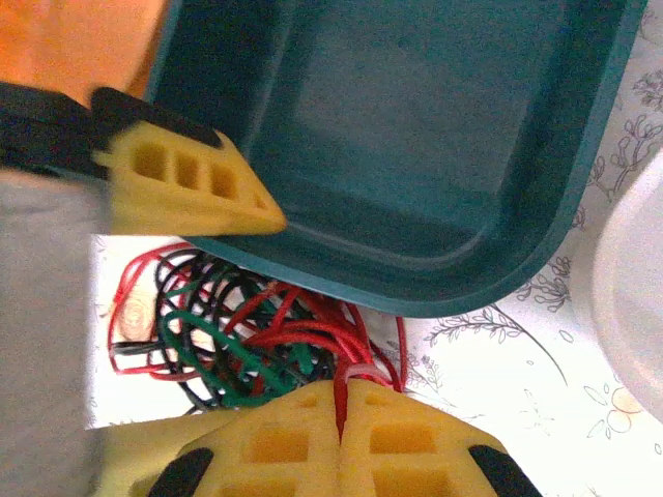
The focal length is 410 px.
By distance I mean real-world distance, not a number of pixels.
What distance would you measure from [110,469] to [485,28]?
22.1cm

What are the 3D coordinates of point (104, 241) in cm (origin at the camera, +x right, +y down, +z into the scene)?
(-13.9, -0.4, 24.1)

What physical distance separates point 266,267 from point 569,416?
0.15 metres

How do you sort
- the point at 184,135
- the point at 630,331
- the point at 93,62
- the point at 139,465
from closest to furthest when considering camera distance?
the point at 139,465, the point at 184,135, the point at 630,331, the point at 93,62

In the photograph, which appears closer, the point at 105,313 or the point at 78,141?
the point at 78,141

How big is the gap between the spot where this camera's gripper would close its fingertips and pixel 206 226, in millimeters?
68

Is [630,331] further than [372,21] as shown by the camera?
No

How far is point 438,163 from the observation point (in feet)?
0.64

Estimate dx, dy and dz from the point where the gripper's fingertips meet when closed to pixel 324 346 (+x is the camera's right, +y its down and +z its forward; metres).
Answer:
(-0.005, 0.003, 0.066)

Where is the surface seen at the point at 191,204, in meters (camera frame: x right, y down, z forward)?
(-0.041, -0.012, 0.114)

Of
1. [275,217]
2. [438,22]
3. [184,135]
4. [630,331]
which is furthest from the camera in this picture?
[438,22]

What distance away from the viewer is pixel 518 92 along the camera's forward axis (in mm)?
187

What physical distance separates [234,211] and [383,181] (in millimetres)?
95

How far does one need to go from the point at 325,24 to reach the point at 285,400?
0.648ft

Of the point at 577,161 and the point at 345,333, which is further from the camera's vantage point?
the point at 345,333

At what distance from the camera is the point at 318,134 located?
0.687ft

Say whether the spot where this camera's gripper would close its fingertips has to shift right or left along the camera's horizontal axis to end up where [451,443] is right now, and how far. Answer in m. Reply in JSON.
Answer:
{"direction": "right", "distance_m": 0.017}

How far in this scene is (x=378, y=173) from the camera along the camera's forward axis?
201mm

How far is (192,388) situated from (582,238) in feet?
0.66

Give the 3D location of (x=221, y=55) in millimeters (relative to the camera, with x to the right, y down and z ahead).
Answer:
(-53, -90, 188)

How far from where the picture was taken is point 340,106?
0.21 metres

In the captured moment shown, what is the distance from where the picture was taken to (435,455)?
0.06 m

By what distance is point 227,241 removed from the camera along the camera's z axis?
15.0cm

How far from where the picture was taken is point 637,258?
0.568 feet

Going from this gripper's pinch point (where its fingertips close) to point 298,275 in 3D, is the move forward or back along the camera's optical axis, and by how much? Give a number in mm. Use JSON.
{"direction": "forward", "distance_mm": 46}

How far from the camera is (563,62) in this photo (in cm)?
17.6

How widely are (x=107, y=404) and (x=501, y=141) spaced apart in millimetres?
258
